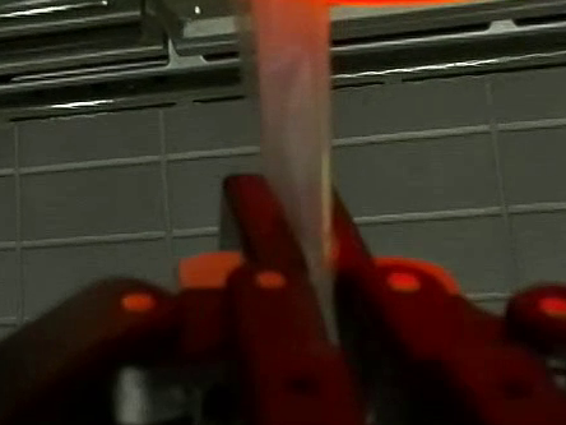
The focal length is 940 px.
**What is the distance between the point seen at 290,70 and point 138,273, measured point to point? Answer in inches. Roughly is fine.**
approximately 17 in

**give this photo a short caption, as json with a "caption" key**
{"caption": "a dark red gripper around a pale, see-through strip in front of grey tiles"}

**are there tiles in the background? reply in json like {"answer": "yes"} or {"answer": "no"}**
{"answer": "yes"}

**Does point 312,158 lie farther from the camera than point 14,157? Reply YES or NO.**
NO

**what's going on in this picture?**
a dark red gripper has its fingers around a pale, translucent strip-like object with a glowing orange-red area at the top, with grey tiles and shiny metal behind it.

**Tell which is farther away: the point seen at 290,70 or point 138,273.**
point 138,273

